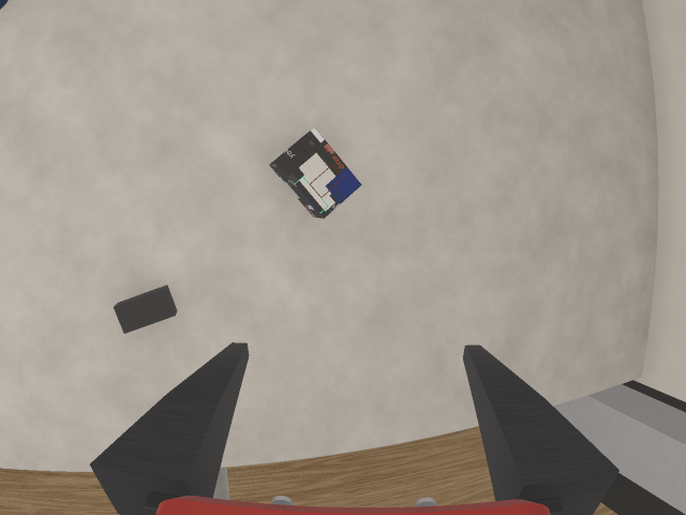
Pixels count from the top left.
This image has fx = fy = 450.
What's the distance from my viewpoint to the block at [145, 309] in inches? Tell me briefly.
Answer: Maybe 15.5 inches.
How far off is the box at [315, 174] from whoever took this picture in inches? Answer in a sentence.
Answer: Its depth is about 15.5 inches.
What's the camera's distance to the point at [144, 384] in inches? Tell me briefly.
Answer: Somewhere near 16.5 inches.
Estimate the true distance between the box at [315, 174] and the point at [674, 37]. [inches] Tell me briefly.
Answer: Roughly 24.3 inches in a straight line.
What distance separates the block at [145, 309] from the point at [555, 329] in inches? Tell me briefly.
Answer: ~19.8 inches
